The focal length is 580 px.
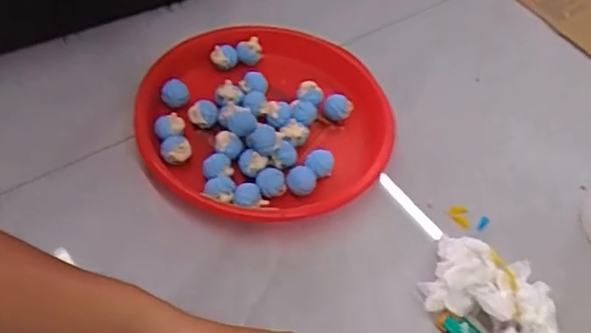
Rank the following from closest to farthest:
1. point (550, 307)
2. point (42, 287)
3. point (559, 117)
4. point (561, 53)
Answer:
point (42, 287)
point (550, 307)
point (559, 117)
point (561, 53)

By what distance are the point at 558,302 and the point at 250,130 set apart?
1.048 ft

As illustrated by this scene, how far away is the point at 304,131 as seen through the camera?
0.572 m

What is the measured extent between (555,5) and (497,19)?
9.6 cm

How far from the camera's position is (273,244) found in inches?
20.03

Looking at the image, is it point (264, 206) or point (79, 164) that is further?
point (79, 164)

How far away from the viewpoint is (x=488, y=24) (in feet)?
2.614

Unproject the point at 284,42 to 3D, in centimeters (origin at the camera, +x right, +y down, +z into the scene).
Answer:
(-1.2, -13.8, 64.8)

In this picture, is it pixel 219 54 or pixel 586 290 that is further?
pixel 219 54

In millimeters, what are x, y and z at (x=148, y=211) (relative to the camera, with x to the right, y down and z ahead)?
(-136, 42, 540)

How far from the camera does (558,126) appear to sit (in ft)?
2.105

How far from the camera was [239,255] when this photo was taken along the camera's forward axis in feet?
1.666

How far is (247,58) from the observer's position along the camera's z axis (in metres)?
0.650

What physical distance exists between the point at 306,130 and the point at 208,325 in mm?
240

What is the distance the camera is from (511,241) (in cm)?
56.8

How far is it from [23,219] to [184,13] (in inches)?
11.50

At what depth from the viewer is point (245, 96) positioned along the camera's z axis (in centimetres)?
59.5

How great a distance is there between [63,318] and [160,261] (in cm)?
13.7

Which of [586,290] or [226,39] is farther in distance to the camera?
[226,39]

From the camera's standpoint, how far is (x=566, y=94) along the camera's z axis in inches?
26.25

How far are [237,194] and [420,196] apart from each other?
179 millimetres

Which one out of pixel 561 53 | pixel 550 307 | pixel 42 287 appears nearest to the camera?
pixel 42 287

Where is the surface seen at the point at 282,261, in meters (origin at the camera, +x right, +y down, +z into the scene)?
(-0.011, 0.082, 0.505)
